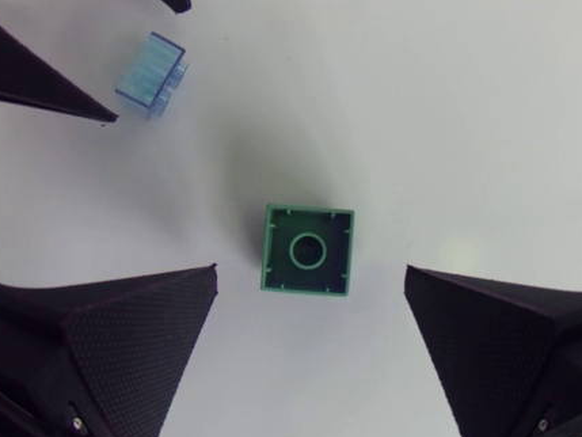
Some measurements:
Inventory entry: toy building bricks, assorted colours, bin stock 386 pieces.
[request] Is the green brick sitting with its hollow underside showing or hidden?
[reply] Its hollow underside is showing, facing up toward the camera.
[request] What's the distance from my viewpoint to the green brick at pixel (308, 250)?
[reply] Around 4.5 inches.
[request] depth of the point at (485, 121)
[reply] Around 5.2 inches.
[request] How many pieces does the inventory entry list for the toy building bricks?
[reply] 386 pieces
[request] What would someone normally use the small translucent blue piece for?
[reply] It looks like a toy building brick, used for snapping together with others to make models.
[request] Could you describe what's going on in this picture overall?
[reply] A camera looks down at a pale, plain surface where a green square toy brick sits between two dark, textured gripper fingers. A translucent blue brick lies near the upper left, close to some dark pointed shapes at the edge of the view.
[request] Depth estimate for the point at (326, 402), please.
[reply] Around 5.0 inches.
